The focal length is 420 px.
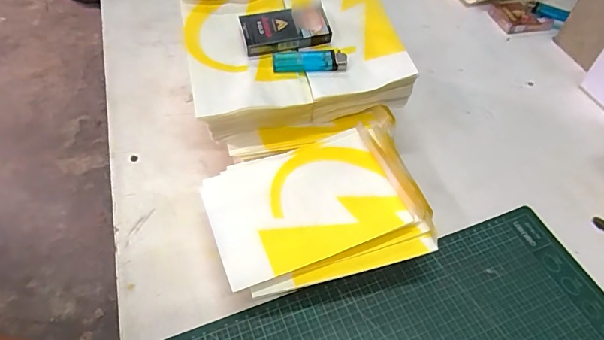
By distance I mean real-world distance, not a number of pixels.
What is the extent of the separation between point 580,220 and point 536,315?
152 mm

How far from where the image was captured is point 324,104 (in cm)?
46.5

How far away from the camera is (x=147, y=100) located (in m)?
0.576

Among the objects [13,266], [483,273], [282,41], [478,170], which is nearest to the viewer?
[483,273]

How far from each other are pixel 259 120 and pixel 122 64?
0.284 meters

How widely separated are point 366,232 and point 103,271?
3.174ft

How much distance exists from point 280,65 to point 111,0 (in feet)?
1.534

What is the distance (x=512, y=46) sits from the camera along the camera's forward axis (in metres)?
0.712

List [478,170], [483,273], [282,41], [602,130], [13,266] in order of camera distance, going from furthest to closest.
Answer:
1. [13,266]
2. [602,130]
3. [478,170]
4. [282,41]
5. [483,273]

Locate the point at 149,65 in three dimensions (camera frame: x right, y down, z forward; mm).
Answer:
(-226, -155, 628)

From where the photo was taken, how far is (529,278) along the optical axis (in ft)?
1.415

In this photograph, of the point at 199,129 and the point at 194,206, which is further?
the point at 199,129

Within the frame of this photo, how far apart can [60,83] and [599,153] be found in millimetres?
1700

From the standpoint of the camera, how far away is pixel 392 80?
1.485 ft

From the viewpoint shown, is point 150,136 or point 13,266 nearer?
point 150,136

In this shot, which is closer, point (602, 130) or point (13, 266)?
point (602, 130)

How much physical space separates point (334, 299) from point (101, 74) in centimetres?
150.1

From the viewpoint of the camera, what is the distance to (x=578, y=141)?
0.572 m

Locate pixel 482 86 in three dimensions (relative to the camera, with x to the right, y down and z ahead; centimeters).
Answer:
(27.0, -12.5, 63.4)

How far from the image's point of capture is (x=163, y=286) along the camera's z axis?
1.335 ft

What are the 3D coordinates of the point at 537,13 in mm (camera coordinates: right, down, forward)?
(417, -276, 750)

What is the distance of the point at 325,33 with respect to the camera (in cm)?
48.2

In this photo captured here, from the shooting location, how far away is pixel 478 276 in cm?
43.0
